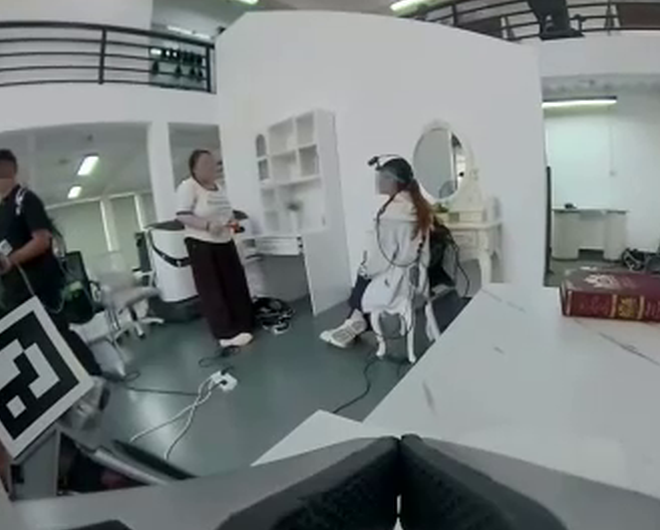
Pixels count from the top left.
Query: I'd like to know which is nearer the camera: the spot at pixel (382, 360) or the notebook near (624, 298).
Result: notebook near (624, 298)
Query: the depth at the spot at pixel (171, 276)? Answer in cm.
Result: 331.1
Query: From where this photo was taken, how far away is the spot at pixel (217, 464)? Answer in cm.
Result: 135.6
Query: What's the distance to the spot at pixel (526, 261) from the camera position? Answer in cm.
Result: 206.4
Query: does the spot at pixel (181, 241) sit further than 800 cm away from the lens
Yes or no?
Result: no
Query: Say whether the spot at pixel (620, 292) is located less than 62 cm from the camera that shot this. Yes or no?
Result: yes
